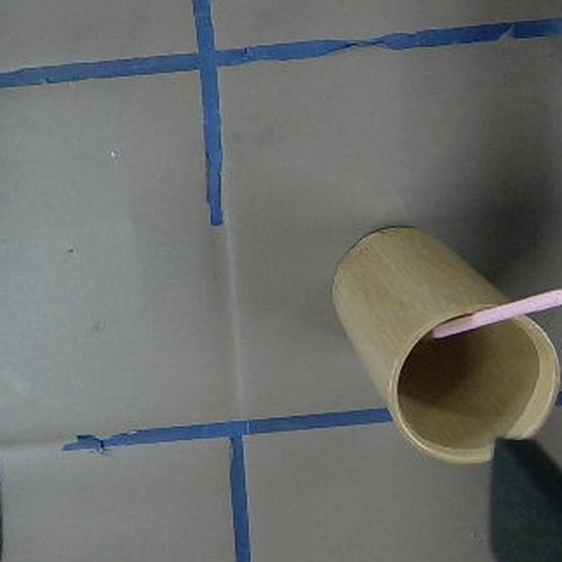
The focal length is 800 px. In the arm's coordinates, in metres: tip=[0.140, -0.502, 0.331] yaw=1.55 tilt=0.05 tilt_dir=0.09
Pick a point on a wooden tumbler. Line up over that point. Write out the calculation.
Wooden tumbler: at (465, 390)
Going straight down, the gripper lands at: (199, 187)
Gap right in the picture ~ 0.142 m
Gap up in the picture ~ -0.103 m
Picture right, in the arm's axes = (cos(yaw), sin(yaw)) = (cos(1.55), sin(1.55)) = (0.021, 1.000)
Picture up, in the arm's axes = (-sin(yaw), cos(yaw)) = (-1.000, 0.021)
Move = gap right * picture right + gap up * picture up = 0.142 * (0.021, 1.000) + (-0.103) * (-1.000, 0.021) = (0.106, 0.140) m
Target = tip + move = (0.140, -0.502) + (0.106, 0.140) = (0.246, -0.362) m
Distance to move = sqrt(0.106**2 + 0.140**2) = 0.176 m
Lined up before the move (within 0.02 m)? 0.176 >= 0.02, so no
